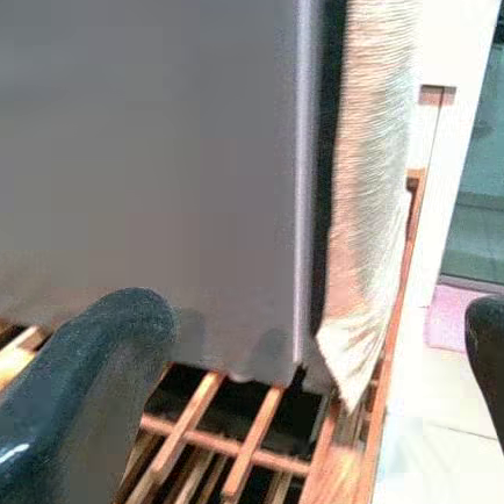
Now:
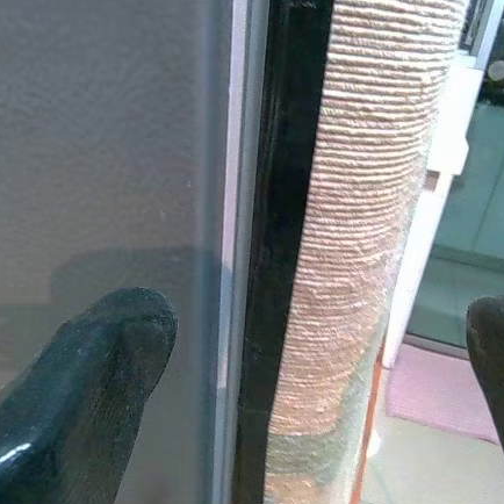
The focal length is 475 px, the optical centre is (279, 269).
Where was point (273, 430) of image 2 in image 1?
[337, 153]
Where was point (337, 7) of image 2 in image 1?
out of view
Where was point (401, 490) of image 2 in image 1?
[441, 410]
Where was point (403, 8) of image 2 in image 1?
out of view
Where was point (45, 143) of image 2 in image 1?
out of view
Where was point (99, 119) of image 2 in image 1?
out of view
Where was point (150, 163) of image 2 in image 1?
out of view
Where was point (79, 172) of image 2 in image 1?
out of view
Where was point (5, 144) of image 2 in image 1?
out of view
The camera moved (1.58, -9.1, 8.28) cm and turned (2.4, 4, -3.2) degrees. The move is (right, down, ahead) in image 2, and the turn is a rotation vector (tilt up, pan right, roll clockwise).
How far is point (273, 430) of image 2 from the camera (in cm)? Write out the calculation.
Match in image 1: (337, 153)
Lens distortion: small
With the camera's turn undone = (337, 153) rotated by (-2.4, -4, 3.2) degrees = (309, 177)
Shift in y = 177 - 430 = -253 px
Pixels from centre = 177 - 269 = -92 px
Depth = (focal length * move down - pixels from centre * move ahead) / shift = (475 * (-9.1) - (-92) * 8.28) / (-253) = (-4322.5 - (-761.76)) / (-253) = -3560.74 / (-253) = 14.1 cm
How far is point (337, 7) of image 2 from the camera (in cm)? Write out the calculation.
Match in image 1: out of view, so can't triangulate
Depth by eye ≈ 8.4 cm
